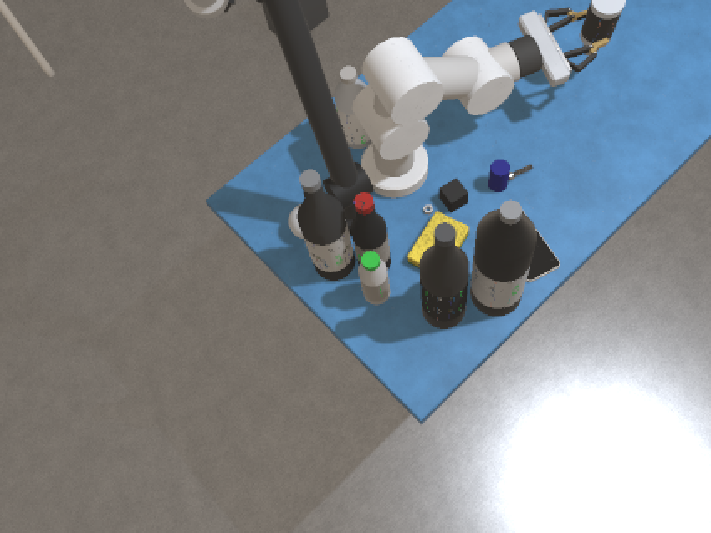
What's the depth of the spot at pixel (x=358, y=171) in this frame in cm? Use a full sentence.
Measured from the camera, the spot at pixel (x=358, y=171) is 127cm away.

Which is nearer to the camera, would you say: the spot at pixel (x=393, y=59) or the spot at pixel (x=288, y=96)? Use a full sentence.
Of the spot at pixel (x=393, y=59) and the spot at pixel (x=288, y=96), the one in front from the camera's view is the spot at pixel (x=393, y=59).

What's the 3D distance the spot at pixel (x=49, y=306) to the bottle located at (x=370, y=229) in cm? Use a full sentence.
The real-world distance between the spot at pixel (x=49, y=306) and the bottle located at (x=370, y=229) is approximately 153cm.

Does the bottle located at (x=370, y=229) lie beyond 200cm of the camera?
No

How far into the scene is the spot at pixel (x=383, y=229), counting from the camera in cm? Use a full sentence.
Relative to the camera, the spot at pixel (x=383, y=229) sits at a depth of 122cm.

